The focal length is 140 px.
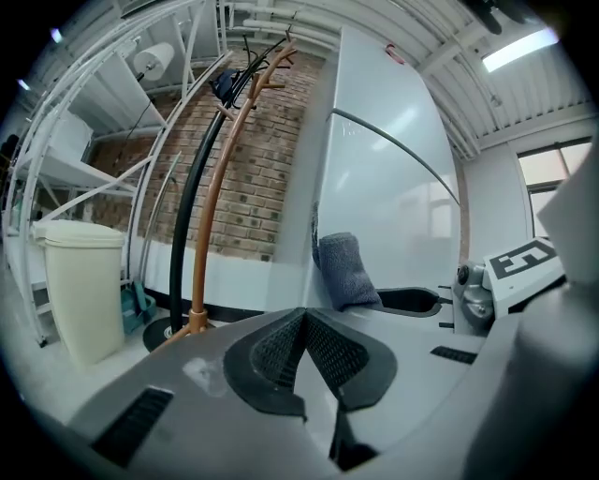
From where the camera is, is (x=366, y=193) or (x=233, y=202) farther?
(x=233, y=202)

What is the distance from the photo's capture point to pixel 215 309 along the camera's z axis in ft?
2.024

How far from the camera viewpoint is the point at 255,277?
0.723 meters

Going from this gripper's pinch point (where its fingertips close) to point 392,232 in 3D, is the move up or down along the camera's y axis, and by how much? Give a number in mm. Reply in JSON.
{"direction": "up", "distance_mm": 66}

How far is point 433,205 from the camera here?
24.6 cm

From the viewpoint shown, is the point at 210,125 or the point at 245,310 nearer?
the point at 210,125

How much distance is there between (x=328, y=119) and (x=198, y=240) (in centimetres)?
38.9

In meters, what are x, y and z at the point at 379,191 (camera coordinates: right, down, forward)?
(0.118, -0.074, 0.198)

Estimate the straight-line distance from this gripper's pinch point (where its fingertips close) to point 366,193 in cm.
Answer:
16.8

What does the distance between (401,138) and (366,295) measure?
12.07 inches

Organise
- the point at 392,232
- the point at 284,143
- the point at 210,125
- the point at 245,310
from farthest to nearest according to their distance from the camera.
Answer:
the point at 284,143
the point at 245,310
the point at 210,125
the point at 392,232

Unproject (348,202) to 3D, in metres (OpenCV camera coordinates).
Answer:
(0.061, -0.051, 0.182)

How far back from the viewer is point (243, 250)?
0.717 m

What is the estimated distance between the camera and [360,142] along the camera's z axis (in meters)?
0.188

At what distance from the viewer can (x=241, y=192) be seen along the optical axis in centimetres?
71.5

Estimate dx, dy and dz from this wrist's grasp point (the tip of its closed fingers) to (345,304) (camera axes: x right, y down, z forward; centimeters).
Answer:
(3.3, 0.9, 1.7)

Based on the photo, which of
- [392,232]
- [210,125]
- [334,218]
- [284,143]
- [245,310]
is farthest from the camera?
[284,143]

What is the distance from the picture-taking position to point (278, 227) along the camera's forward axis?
30.24 inches

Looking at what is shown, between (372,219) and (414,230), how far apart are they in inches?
4.16

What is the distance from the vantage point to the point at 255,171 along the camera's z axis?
735mm

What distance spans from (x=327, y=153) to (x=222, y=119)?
61.6 centimetres

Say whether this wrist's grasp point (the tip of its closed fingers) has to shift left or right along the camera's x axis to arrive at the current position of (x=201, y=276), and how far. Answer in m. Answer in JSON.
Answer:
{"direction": "left", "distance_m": 0.270}

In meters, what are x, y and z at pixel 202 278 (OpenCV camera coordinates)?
(-0.262, 0.102, 0.320)

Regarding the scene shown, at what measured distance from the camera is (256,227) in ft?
2.417

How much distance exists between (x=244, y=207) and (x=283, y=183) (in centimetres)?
25.6

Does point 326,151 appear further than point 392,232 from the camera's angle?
No

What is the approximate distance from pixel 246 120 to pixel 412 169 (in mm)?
978
